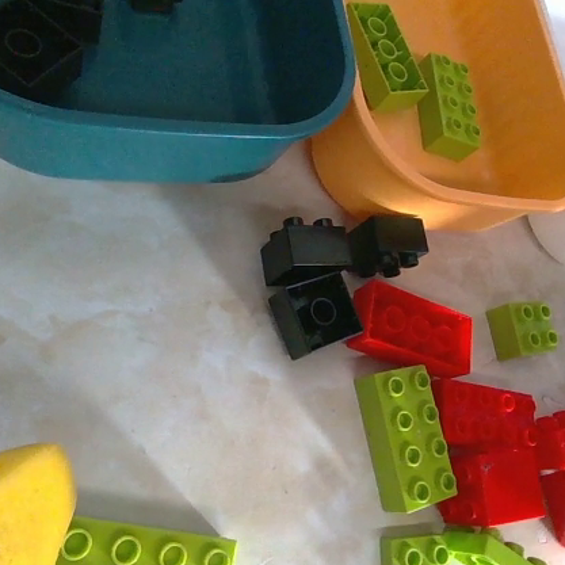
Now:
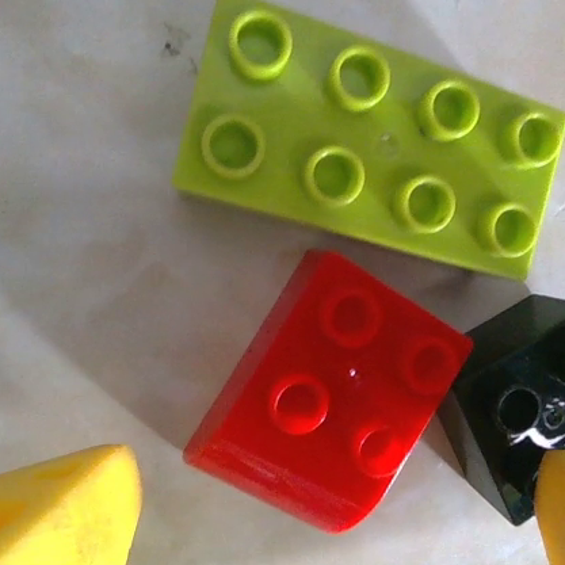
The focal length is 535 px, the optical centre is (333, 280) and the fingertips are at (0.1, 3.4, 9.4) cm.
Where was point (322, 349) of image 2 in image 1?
out of view
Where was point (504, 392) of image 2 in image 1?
out of view
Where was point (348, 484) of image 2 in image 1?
out of view
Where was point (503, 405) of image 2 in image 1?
out of view
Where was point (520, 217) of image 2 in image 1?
out of view
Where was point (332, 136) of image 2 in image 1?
out of view
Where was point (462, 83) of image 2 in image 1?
[177, 543]
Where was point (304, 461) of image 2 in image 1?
out of view
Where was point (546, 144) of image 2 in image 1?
[224, 564]
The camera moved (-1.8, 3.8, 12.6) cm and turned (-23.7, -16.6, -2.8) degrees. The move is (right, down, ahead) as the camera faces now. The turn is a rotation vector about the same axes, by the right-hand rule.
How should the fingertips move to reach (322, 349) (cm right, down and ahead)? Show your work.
In image 1: out of view, so can't triangulate
Estimated depth ≈ 8.7 cm
Right of the camera = (x − centre x) × depth ÷ focal length = (322 − 333) × 8.7 ÷ 535 = -0.2 cm
Down from the camera = (y − centre y) × depth ÷ focal length = (349 − 280) × 8.7 ÷ 535 = 1.1 cm
Offset = (right, down, depth) − fingertips = (-0.2, 1.1, 8.7) − (0.1, 3.4, 9.4) = (-0.3, -2.3, -0.7) cm
Would closing now pinch that exact spot? no
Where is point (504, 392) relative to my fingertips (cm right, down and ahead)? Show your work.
In image 1: out of view, so can't triangulate
Estimated depth ≈ 9.4 cm
Right of the camera = (x − centre x) × depth ÷ focal length = (504 − 333) × 9.4 ÷ 535 = 3.0 cm
Down from the camera = (y − centre y) × depth ÷ focal length = (392 − 280) × 9.4 ÷ 535 = 2.0 cm
Offset = (right, down, depth) − fingertips = (3.0, 2.0, 9.4) − (0.1, 3.4, 9.4) = (2.9, -1.4, 0.0) cm
Would closing now pinch that exact spot? maybe
